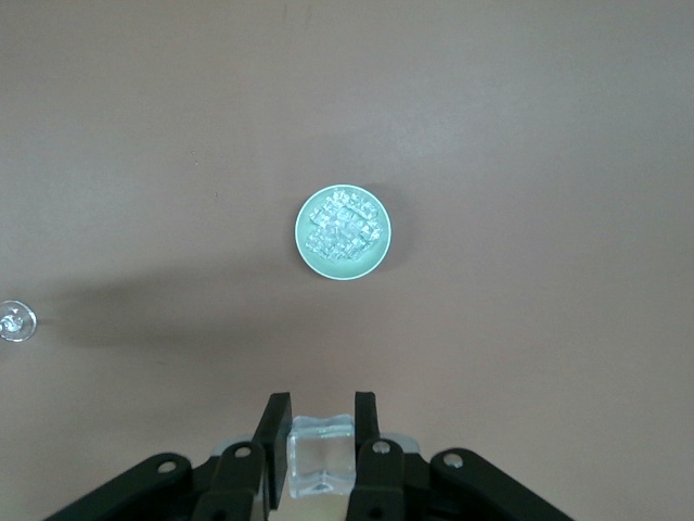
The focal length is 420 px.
### need distance pixel [79, 244] to the ice cube located at [319, 457]
Give it in millimetres. Format: JSON
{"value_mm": 654}

### Camera distance of the ice cube located at [319, 457] in millimetres? Format: JSON
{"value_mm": 156}

### In the actual world, the bowl located at [343, 232] is how far from pixel [222, 493] in millimetres? Format: JSON
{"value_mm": 528}

